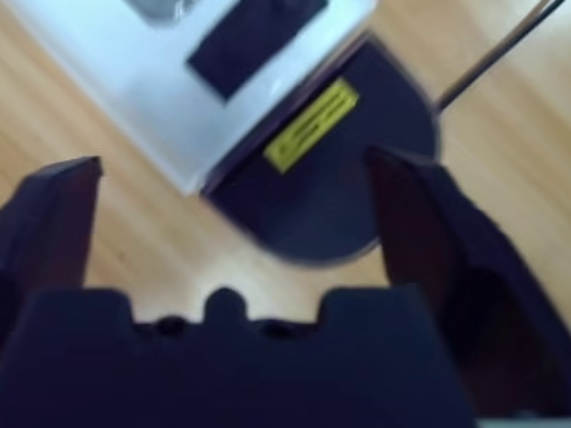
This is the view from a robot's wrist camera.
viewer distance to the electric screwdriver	Not in the image
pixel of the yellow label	(312, 126)
